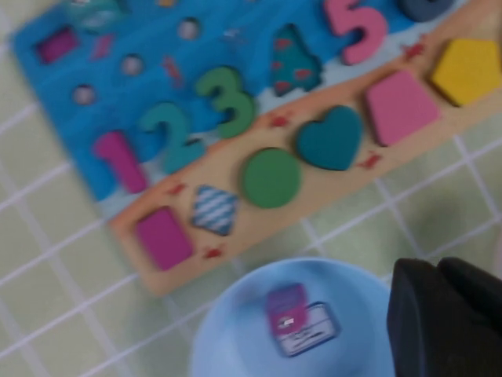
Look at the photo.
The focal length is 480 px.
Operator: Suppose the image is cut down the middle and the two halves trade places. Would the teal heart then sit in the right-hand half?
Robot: No.
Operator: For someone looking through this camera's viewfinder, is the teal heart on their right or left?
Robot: Right.
